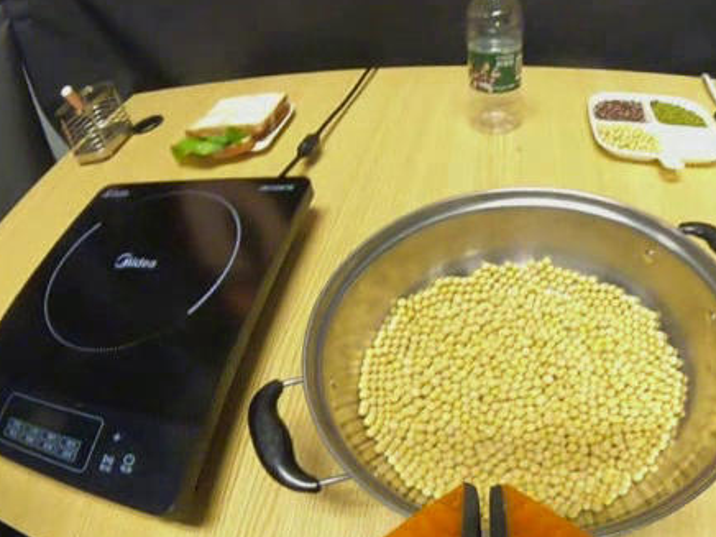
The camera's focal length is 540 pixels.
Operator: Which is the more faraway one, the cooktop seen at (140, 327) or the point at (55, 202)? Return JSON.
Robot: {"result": "point at (55, 202)"}
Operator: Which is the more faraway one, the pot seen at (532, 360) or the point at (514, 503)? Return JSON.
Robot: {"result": "pot seen at (532, 360)"}
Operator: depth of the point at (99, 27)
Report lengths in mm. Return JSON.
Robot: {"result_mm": 876}
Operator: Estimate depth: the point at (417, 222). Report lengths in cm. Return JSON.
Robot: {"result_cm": 36.3}
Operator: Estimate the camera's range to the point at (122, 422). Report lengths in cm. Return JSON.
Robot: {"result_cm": 31.8}
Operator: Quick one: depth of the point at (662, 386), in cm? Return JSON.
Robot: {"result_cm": 28.5}
